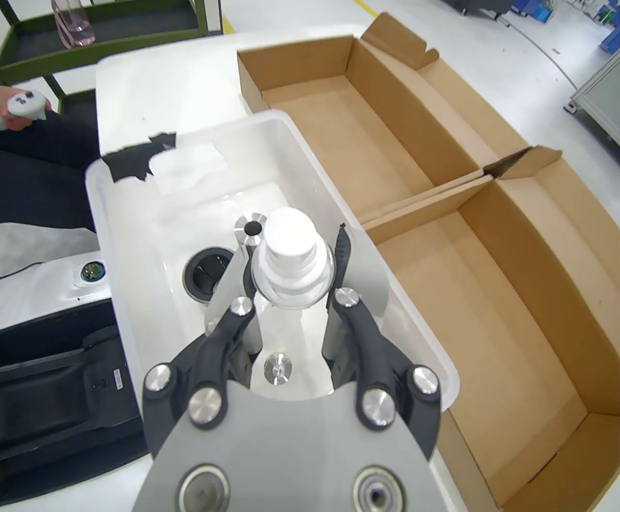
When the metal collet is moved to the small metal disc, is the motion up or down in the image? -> down
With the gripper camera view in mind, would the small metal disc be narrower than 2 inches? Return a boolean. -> true
